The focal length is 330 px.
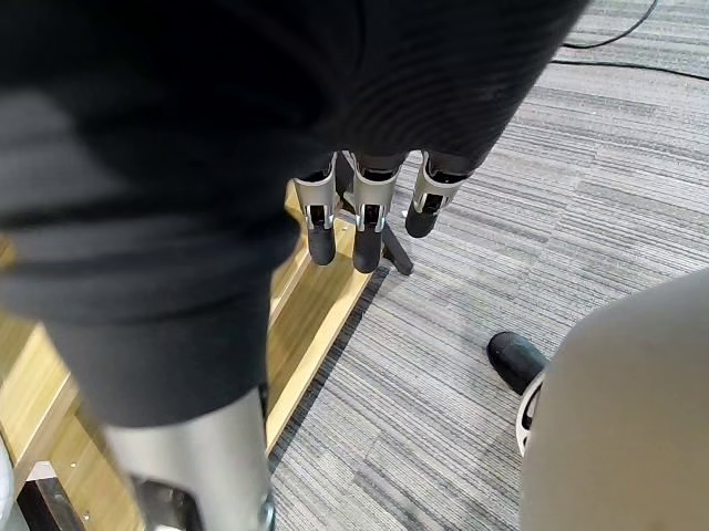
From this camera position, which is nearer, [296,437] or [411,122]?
[411,122]

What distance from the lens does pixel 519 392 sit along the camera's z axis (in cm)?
50.6

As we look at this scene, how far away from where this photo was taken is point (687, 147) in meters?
0.51

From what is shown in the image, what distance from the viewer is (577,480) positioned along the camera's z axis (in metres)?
0.11

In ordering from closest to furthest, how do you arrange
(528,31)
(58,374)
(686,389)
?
(528,31)
(686,389)
(58,374)

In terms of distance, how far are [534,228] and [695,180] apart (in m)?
0.23

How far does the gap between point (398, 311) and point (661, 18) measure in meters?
0.72

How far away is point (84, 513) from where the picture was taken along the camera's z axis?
42.4 centimetres

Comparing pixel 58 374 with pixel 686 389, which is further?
pixel 58 374

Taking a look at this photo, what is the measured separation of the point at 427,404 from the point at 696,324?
0.51 meters

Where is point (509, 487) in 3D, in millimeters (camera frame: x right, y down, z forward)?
(240, 304, 489)

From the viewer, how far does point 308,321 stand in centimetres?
58.3

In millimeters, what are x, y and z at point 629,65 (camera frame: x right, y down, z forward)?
(509, -385, 585)

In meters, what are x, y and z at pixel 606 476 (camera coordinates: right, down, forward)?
(0.079, 0.059, 0.100)

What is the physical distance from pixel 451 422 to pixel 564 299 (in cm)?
26.5

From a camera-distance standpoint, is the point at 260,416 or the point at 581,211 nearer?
the point at 260,416

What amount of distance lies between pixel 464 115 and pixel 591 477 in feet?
0.38

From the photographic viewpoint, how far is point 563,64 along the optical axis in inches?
25.08

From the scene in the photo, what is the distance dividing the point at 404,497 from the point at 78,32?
0.64m

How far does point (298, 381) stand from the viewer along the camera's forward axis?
1.844ft

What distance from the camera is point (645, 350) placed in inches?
4.02

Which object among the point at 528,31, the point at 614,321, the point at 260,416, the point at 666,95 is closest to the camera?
the point at 528,31

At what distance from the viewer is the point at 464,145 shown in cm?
7.4
